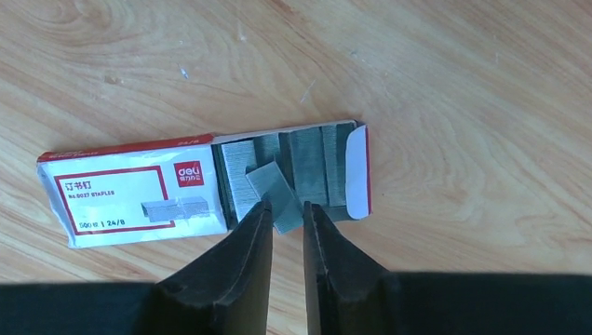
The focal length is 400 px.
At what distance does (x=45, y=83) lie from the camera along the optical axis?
147 millimetres

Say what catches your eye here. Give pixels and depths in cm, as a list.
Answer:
- staple strip (269, 184): 15.4 cm
- open staple box (129, 200): 15.5 cm
- red-and-white staple box (205, 184): 15.4 cm

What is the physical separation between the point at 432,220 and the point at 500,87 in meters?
0.060

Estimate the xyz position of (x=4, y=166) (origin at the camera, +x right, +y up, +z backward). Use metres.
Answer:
(-0.120, 0.001, -0.160)

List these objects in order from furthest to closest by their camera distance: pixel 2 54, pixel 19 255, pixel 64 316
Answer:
1. pixel 19 255
2. pixel 2 54
3. pixel 64 316

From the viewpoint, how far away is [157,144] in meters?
0.153

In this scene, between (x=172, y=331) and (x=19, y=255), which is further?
(x=19, y=255)

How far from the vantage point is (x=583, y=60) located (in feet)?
0.485

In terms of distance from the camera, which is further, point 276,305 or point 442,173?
point 276,305

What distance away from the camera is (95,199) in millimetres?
155

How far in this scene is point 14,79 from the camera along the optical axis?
146 millimetres

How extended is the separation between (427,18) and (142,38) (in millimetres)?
102

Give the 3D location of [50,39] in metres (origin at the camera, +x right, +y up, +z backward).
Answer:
(-0.089, 0.046, -0.141)

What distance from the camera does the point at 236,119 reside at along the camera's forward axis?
154 millimetres

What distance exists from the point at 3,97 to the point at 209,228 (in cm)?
9.4

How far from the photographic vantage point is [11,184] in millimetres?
163

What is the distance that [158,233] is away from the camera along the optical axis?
16.2cm

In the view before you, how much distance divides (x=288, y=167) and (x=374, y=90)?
1.73 inches
